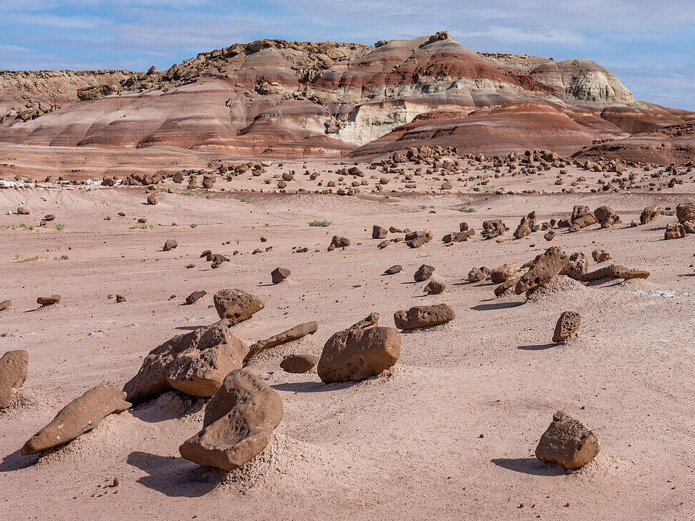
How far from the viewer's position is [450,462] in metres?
3.40

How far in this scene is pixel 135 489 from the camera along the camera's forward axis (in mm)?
3305

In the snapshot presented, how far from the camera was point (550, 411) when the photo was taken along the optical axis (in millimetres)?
3956

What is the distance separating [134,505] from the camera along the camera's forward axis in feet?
10.3

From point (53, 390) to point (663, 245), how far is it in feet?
27.9

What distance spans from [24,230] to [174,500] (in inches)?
556

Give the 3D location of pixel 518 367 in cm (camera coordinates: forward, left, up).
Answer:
(482, -130, -81)

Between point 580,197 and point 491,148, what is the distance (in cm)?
1796

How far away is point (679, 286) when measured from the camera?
22.5 ft

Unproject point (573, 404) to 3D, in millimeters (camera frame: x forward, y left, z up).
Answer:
(4053, -1450, -921)

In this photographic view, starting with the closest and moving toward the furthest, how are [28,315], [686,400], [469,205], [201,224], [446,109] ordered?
1. [686,400]
2. [28,315]
3. [201,224]
4. [469,205]
5. [446,109]

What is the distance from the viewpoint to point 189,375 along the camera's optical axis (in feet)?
13.6

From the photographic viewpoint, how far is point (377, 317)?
548 cm

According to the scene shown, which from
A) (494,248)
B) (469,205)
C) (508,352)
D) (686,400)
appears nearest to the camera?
(686,400)

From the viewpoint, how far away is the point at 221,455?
3.14 meters

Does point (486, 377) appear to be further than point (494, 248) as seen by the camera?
No

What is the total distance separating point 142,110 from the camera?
6368cm

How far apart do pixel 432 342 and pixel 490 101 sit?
61.4m

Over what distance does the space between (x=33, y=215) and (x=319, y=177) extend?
10.5 meters

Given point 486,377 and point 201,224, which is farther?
point 201,224

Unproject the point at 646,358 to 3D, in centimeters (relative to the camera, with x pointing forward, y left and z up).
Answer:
(469, -223, -73)

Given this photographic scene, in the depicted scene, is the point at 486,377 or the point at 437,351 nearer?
the point at 486,377

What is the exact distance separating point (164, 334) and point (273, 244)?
691cm
